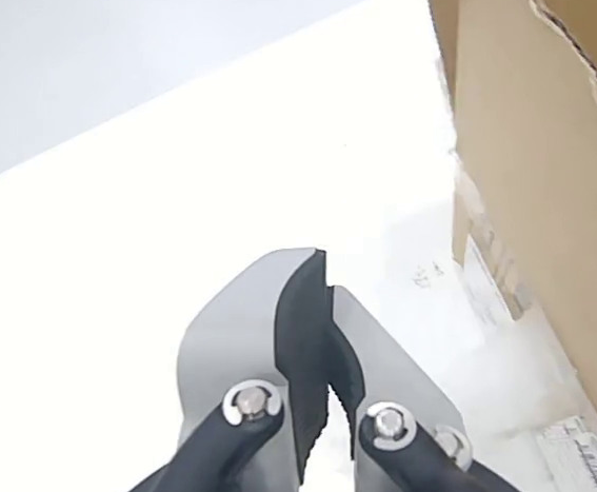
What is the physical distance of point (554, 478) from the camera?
317 millimetres

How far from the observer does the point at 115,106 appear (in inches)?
53.69

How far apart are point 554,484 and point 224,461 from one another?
0.328m

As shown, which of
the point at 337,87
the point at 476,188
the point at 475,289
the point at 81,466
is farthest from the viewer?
the point at 337,87

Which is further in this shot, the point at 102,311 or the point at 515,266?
the point at 102,311

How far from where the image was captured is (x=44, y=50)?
1.511 meters

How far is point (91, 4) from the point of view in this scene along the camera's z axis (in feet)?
5.013

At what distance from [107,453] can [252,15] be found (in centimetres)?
123.6

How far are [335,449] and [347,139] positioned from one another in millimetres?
262

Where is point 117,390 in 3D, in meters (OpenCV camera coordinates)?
(-0.151, 0.120, 0.416)

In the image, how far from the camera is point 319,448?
1.184ft

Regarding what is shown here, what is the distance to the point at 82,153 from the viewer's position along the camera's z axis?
51.8 centimetres

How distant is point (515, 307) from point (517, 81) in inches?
5.73

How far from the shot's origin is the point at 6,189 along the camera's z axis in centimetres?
52.6

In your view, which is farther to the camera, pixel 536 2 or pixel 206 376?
pixel 536 2

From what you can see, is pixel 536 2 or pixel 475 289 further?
pixel 475 289

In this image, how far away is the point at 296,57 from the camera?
0.498 m

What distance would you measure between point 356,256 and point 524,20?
28.8cm

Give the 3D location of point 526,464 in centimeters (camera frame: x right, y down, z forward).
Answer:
(15.9, 15.1, 32.5)

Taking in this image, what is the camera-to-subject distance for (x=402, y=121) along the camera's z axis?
1.457ft

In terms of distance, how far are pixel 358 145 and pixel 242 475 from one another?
39.1 centimetres

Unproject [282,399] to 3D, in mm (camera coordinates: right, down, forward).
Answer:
(-3, 29, 92)

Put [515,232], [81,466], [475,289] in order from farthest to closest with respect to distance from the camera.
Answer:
[81,466], [475,289], [515,232]
